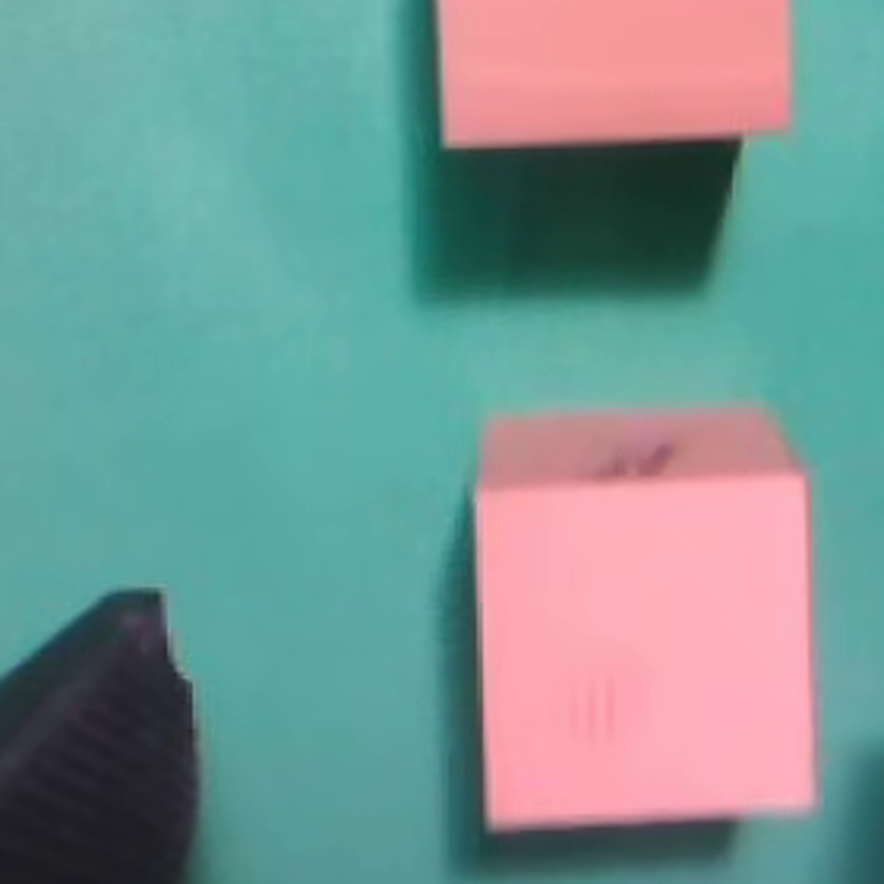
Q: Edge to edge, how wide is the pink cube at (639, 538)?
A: 30 millimetres
